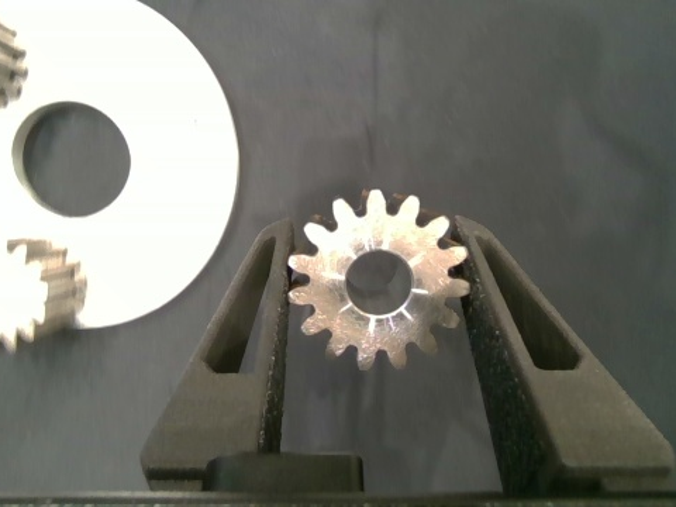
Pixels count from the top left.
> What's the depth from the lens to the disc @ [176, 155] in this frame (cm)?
The disc @ [176, 155] is at a depth of 19.0 cm.
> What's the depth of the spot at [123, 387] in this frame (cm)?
The spot at [123, 387] is at a depth of 20.6 cm.
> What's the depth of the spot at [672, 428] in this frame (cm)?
The spot at [672, 428] is at a depth of 20.7 cm.
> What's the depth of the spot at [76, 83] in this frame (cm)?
The spot at [76, 83] is at a depth of 18.6 cm.
